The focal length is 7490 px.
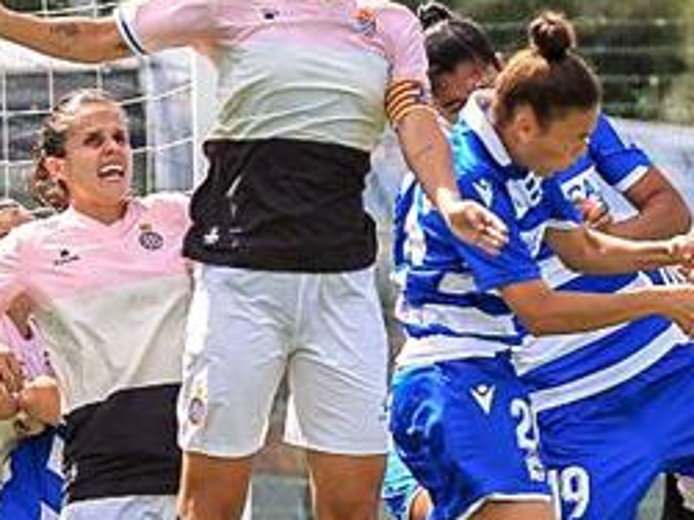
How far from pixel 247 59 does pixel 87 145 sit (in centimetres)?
128

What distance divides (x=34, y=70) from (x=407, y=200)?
5050 mm

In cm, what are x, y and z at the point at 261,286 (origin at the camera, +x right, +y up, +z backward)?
(-21, -6, -1847)

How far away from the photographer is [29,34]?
1826 centimetres

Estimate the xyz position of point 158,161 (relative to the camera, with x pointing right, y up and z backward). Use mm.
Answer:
(-618, 322, -24592)

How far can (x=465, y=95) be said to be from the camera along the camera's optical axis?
836 inches

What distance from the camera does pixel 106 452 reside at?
1937 cm

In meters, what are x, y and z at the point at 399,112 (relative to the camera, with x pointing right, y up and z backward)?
(0.13, 0.37, -18.57)

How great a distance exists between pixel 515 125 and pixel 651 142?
17938 millimetres

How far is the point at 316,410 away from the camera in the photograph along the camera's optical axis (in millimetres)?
18685

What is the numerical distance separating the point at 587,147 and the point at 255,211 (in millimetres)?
1848

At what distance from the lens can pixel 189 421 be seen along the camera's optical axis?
18.6 meters

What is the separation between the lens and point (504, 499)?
1892 cm

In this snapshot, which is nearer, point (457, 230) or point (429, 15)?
point (457, 230)

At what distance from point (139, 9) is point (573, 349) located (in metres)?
2.32

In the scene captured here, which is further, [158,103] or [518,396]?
[158,103]

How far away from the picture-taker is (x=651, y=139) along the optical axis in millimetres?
36866

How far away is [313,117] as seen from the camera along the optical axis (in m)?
18.6

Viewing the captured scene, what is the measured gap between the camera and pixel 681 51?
3443 cm

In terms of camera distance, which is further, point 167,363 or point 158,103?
point 158,103

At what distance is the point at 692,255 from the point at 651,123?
637 inches
